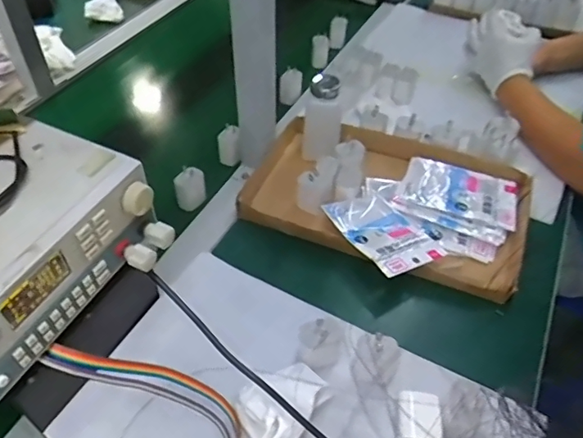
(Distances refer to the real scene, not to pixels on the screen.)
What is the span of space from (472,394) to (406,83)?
549 mm

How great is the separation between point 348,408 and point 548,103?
607 millimetres

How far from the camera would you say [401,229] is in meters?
0.652

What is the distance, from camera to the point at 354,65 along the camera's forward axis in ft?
2.806

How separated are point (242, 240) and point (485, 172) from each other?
35.9 centimetres

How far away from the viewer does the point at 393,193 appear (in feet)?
2.284

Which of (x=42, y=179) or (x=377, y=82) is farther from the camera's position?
(x=377, y=82)

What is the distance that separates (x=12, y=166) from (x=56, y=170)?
0.039 meters

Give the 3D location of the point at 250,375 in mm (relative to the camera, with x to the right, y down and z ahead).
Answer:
(-38, 144, 464)

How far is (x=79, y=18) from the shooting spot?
3.430ft

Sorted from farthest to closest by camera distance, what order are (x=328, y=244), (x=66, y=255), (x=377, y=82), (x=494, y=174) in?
(x=377, y=82) → (x=494, y=174) → (x=328, y=244) → (x=66, y=255)

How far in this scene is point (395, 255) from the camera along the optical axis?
602mm

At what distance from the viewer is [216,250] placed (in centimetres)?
62.4

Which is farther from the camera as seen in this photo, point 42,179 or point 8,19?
point 8,19

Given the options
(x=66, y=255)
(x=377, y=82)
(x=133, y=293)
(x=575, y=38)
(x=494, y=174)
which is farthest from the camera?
(x=575, y=38)

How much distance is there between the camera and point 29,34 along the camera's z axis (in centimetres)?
80.8

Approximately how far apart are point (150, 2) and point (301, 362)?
0.932 meters

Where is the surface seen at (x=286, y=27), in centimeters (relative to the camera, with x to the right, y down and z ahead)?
(-1.4, -50.5, 132.8)

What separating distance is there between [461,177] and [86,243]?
511mm

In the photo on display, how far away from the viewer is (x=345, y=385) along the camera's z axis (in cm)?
50.7

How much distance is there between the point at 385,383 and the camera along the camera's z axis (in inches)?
19.37

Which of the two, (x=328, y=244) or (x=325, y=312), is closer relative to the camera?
(x=325, y=312)

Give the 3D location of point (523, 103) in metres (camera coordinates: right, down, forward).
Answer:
(0.388, -0.192, 0.854)
